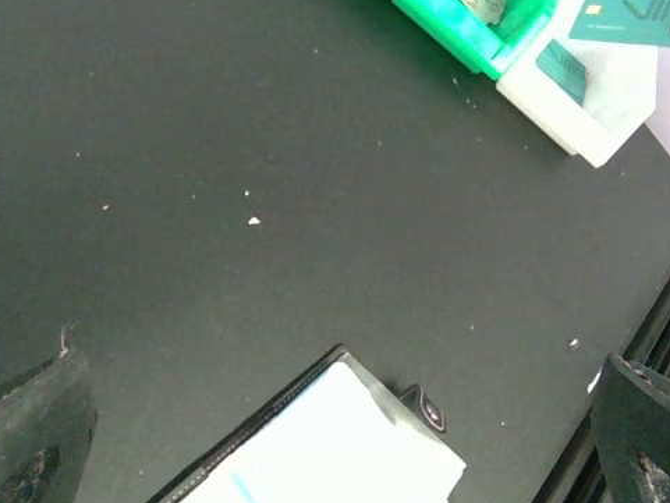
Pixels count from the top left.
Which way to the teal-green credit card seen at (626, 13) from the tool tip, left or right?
right
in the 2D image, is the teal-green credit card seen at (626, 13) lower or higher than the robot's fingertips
higher
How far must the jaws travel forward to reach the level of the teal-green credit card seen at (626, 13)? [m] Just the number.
0.358
